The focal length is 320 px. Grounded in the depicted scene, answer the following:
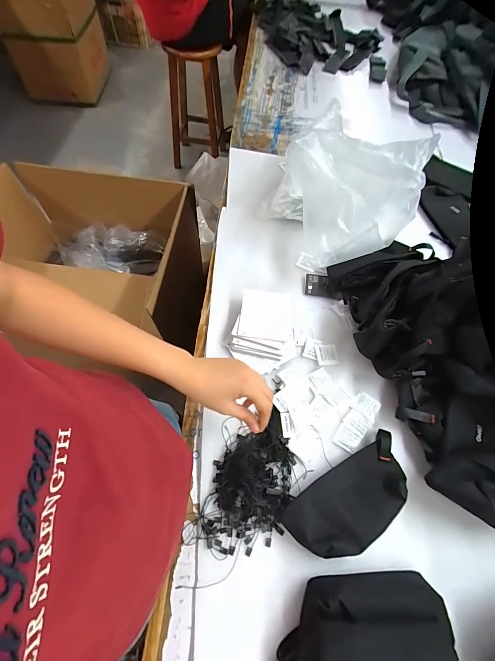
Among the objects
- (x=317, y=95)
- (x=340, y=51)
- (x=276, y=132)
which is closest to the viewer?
(x=276, y=132)

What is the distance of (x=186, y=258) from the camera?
1.381 meters

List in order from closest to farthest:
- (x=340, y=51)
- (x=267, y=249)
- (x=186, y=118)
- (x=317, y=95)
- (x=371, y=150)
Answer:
(x=371, y=150) < (x=267, y=249) < (x=317, y=95) < (x=340, y=51) < (x=186, y=118)

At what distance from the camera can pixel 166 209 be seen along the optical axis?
117.8 centimetres

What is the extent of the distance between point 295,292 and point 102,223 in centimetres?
91.7

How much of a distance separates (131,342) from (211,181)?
1219 mm

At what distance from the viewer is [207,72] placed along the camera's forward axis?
1953 mm

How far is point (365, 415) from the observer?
54.5cm

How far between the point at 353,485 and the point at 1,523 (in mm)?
438

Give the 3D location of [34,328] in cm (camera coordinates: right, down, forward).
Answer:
(-22.2, -0.2, 33.6)

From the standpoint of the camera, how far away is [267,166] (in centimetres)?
88.9

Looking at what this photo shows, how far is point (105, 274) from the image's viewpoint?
1.098 metres

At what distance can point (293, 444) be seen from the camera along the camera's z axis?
50.5 cm

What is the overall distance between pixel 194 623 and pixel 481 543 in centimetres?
41.5

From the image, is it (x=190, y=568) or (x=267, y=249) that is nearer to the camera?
(x=190, y=568)

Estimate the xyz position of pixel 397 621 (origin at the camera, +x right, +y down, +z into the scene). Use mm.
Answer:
(174, 339, 376)

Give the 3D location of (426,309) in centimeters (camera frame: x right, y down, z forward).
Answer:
(27.6, -3.2, 49.8)

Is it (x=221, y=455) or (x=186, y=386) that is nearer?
(x=186, y=386)

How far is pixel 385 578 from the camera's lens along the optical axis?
424mm

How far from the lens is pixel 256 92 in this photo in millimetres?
1126

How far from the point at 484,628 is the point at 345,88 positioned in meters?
1.549

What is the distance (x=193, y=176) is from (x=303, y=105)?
51.4 centimetres

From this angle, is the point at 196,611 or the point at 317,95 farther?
the point at 317,95
